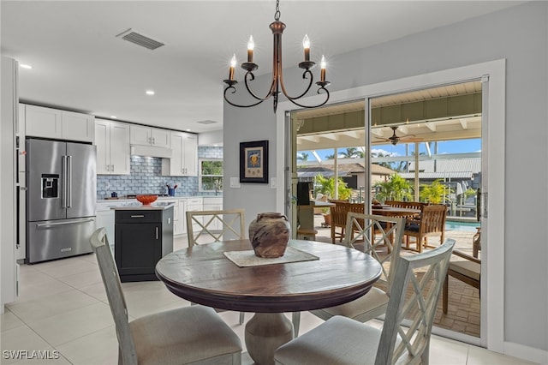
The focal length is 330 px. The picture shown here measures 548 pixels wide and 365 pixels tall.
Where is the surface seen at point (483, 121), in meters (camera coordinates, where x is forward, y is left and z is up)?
(2.47, -1.57, 0.46)

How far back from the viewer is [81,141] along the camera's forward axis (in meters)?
5.55

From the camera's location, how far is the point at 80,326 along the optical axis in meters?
2.70

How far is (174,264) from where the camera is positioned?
165 cm

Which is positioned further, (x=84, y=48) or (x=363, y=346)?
(x=84, y=48)

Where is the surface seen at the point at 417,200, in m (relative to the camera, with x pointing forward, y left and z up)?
(3.53, -1.54, -0.19)

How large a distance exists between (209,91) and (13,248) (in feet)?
9.27

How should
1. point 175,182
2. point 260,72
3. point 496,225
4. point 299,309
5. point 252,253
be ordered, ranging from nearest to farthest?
point 299,309 < point 252,253 < point 496,225 < point 260,72 < point 175,182

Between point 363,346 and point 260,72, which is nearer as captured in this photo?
point 363,346

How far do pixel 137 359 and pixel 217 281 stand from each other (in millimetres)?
437

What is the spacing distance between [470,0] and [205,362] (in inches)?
109

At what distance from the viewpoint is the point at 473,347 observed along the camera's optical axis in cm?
243

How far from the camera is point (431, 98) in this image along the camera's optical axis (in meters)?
3.07

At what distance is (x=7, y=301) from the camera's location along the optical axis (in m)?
3.01

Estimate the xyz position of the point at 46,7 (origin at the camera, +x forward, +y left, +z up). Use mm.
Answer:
(2387, 1646, 1268)

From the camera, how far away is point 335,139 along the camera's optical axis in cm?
353

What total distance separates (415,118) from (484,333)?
1.96 metres

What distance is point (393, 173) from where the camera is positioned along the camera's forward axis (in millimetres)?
3357

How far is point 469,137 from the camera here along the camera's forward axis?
9.09ft

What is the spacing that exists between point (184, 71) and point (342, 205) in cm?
237

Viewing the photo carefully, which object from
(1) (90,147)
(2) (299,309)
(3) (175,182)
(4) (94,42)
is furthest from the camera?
(3) (175,182)

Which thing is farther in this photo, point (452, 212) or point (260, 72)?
point (260, 72)

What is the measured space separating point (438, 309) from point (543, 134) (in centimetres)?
171
